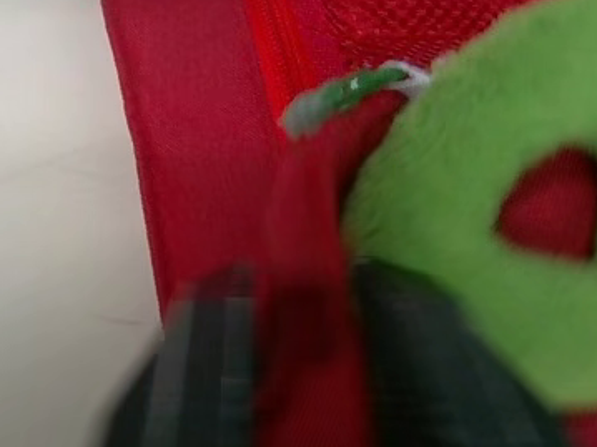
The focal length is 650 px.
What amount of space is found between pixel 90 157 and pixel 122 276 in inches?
1.08

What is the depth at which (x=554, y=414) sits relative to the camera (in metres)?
0.068

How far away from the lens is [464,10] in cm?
15.3

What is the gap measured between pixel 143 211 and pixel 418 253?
61 millimetres

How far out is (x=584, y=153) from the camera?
0.369 feet

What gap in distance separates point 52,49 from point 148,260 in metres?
0.054

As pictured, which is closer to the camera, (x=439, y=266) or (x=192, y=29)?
(x=439, y=266)

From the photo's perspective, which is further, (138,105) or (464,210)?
(138,105)

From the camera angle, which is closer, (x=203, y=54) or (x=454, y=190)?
(x=454, y=190)

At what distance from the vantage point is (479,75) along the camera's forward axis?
0.327 ft

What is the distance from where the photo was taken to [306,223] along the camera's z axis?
9.8 cm

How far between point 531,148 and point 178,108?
68mm

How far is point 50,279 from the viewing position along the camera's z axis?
0.125m

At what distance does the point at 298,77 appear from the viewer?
139mm

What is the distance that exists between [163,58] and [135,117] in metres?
0.014

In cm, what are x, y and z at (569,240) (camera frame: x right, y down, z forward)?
(4.5, 0.3, 11.4)

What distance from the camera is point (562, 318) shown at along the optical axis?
98mm

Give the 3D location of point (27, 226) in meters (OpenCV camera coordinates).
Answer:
(-0.055, 0.001, 0.128)

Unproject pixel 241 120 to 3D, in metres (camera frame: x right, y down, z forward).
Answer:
(-0.012, -0.021, 0.133)

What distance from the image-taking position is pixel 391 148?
3.87 inches
